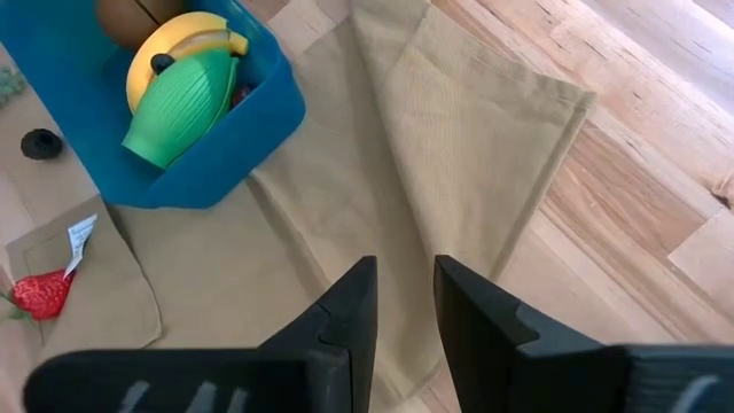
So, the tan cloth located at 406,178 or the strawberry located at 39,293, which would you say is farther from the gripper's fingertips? strawberry
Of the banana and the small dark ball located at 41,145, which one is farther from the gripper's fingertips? small dark ball
